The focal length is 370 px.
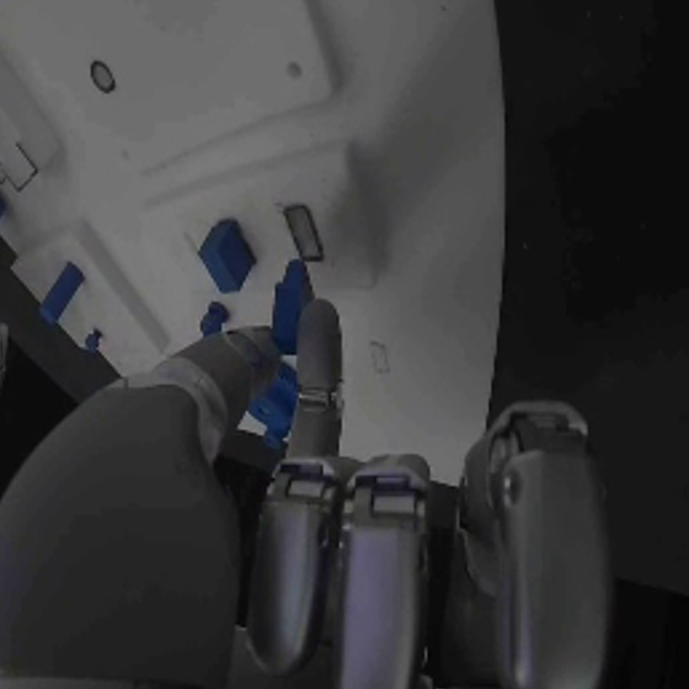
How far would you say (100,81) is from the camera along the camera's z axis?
0.116 meters

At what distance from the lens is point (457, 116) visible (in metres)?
0.110

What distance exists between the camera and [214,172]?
0.149 m

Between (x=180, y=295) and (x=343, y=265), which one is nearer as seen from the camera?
(x=343, y=265)

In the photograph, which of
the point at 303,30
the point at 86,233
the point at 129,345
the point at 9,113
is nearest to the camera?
the point at 303,30

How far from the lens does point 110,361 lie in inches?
13.28

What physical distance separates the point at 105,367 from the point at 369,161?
38.3 cm

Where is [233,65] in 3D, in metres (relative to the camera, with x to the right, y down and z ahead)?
(-0.032, -0.078, 0.107)

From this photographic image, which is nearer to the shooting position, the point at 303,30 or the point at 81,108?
the point at 303,30

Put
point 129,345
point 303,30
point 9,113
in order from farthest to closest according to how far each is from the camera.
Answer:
point 129,345, point 9,113, point 303,30

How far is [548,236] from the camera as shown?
5.15 inches

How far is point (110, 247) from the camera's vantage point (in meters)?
0.203

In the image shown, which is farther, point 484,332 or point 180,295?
point 180,295

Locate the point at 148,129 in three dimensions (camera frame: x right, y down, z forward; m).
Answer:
(-0.078, -0.078, 0.130)

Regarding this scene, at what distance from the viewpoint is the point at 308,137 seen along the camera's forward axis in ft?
0.425

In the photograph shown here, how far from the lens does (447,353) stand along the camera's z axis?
0.599 feet

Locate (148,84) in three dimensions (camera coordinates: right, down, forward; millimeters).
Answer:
(-69, -86, 115)

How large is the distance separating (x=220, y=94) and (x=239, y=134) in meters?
0.020

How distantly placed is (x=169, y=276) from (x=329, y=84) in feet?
0.496

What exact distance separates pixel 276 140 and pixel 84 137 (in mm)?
109

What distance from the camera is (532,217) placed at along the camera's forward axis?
5.07 inches

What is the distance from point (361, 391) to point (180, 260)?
0.413 feet

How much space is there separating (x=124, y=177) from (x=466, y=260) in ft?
0.553
